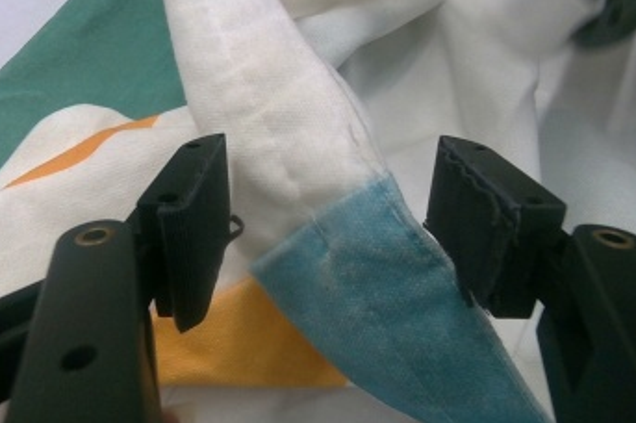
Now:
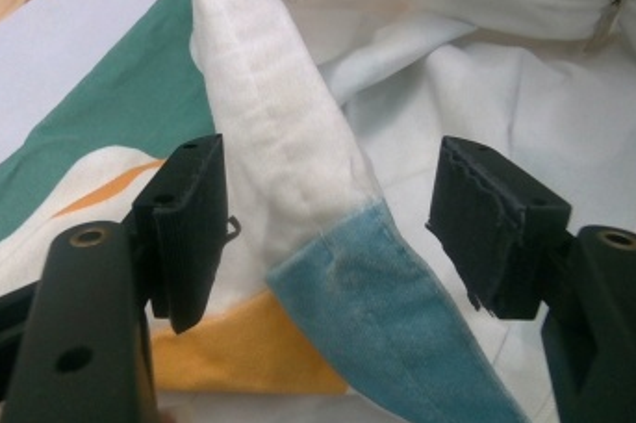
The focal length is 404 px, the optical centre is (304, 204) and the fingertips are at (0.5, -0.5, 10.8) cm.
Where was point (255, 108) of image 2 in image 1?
[227, 71]
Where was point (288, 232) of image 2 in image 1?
[273, 217]
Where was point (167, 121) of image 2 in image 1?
[145, 77]
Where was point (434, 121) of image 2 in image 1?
[447, 81]
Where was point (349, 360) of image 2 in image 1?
[348, 362]
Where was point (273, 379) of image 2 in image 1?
[264, 372]
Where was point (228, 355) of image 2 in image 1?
[213, 346]
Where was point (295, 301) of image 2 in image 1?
[285, 296]
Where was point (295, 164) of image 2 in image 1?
[279, 136]
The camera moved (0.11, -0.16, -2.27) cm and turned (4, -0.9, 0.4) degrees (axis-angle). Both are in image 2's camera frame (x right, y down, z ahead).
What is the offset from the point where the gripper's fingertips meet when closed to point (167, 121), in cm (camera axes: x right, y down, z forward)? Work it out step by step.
Same point in image 1: (145, 77)
Lens distortion: small
Without the rotation = (145, 77) rotated by (-4, 0.9, -0.4) degrees = (154, 109)
Disparity in x = 154 - 167 = -13 px
Pixels from centre = 154 - 304 = -150 px
Depth = (focal length * move right - pixels from centre * move ahead) / disparity = (404 * 0.11 - (-150) * (-2.27)) / (-13) = (44.44 - 340.5) / (-13) = -296.06 / (-13) = 22.8 cm
Right of the camera = (x - centre x) * depth / focal length = (167 - 304) * 22.8 / 404 = -7.7 cm
Down from the camera = (y - centre y) * depth / focal length = (121 - 204) * 22.8 / 404 = -4.7 cm
From the fingertips = (right, down, depth) - fingertips = (-7.7, -4.7, 22.8) - (0.5, -0.5, 10.8) = (-8.2, -4.2, 12.0) cm
Would closing now pinch that exact spot? no
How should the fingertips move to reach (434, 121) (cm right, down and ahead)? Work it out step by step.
Same point in image 1: (447, 81)
Lens distortion: small
Without the rotation = (447, 81) rotated by (-4, 0.9, -0.4) degrees = (451, 110)
Disparity in x = 451 - 434 = 17 px
Pixels from centre = 451 - 304 = 147 px
Depth = (focal length * move right - pixels from centre * move ahead) / disparity = (404 * 0.11 - 147 * (-2.27)) / 17 = (44.44 - (-333.69)) / 17 = 378.13 / 17 = 22.2 cm
Right of the camera = (x - centre x) * depth / focal length = (434 - 304) * 22.2 / 404 = 7.1 cm
Down from the camera = (y - centre y) * depth / focal length = (121 - 204) * 22.2 / 404 = -4.6 cm
From the fingertips = (right, down, depth) - fingertips = (7.1, -4.6, 22.2) - (0.5, -0.5, 10.8) = (6.6, -4.1, 11.4) cm
Would closing now pinch that exact spot? no
